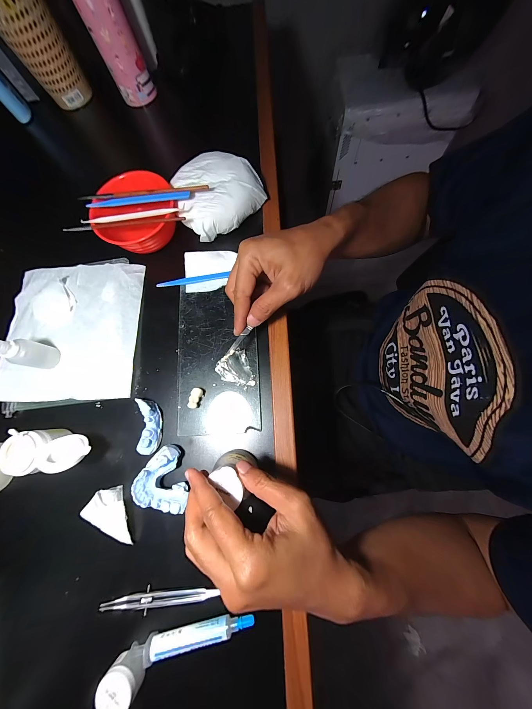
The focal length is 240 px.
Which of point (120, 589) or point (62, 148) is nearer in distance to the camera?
point (120, 589)

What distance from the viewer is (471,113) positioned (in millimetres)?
742

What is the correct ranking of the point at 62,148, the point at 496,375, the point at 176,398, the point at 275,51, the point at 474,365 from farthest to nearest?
the point at 275,51 > the point at 62,148 > the point at 176,398 > the point at 474,365 > the point at 496,375

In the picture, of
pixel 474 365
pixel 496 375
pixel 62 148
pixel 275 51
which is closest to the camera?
pixel 496 375

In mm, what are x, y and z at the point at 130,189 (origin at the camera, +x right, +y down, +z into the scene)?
(-178, -216, 315)

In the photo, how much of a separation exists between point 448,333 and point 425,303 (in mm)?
55

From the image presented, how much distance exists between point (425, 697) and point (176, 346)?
170.5 cm

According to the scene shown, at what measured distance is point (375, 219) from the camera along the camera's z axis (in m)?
0.287

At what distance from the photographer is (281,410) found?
0.281 m

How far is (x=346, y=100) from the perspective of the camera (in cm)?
81.6

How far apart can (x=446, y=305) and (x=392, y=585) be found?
27.9cm

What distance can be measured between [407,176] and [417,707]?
176.3 cm

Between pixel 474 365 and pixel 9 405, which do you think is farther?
pixel 9 405

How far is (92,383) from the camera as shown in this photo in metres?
0.305

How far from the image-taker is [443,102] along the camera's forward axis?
710 millimetres

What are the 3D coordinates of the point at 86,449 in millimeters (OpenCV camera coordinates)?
(-193, 102, 259)

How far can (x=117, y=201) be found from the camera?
1.023 ft

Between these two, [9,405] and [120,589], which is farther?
[9,405]

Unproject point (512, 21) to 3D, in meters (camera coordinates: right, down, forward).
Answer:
(0.623, -0.843, 0.609)

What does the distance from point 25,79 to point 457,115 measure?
109.2cm

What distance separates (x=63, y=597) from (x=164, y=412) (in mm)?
215

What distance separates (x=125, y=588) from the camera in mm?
254

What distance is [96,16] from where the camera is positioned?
328mm
